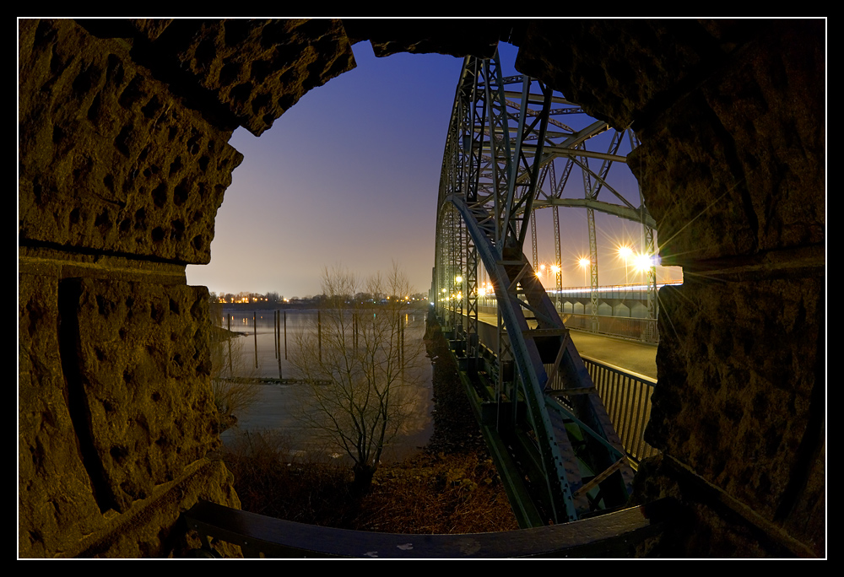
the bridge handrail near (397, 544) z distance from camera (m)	0.907
